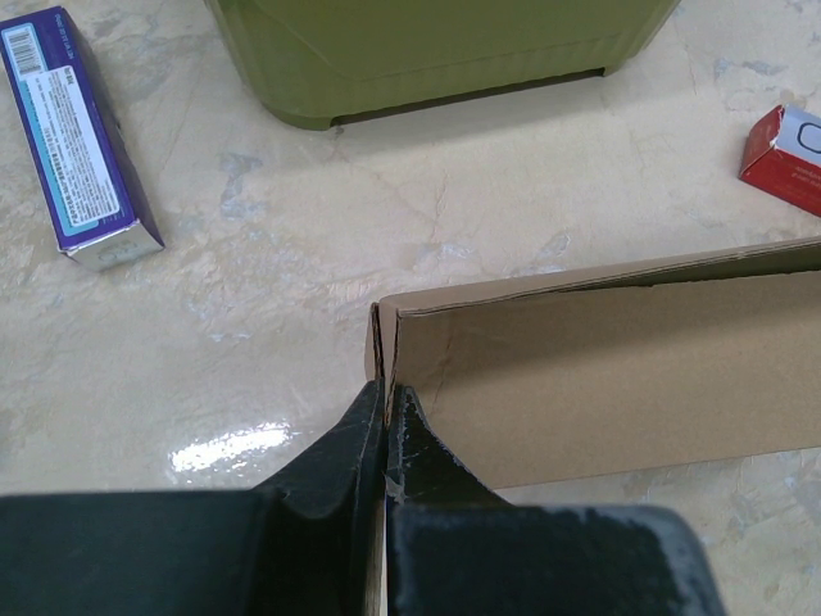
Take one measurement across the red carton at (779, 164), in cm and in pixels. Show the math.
Actual span: about 6.9 cm
Edges: (779, 107), (779, 198)
Apparent span = 198 - 107 = 91 px
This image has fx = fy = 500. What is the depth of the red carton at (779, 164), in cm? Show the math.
Depth = focal length * actual span / apparent span = 500 * 6.9 / 91 = 37.9 cm
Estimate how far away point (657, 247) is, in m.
0.380
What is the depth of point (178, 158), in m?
0.368
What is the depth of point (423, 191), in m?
0.376
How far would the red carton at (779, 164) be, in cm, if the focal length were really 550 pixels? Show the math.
Depth = focal length * actual span / apparent span = 550 * 6.9 / 91 = 41.7 cm
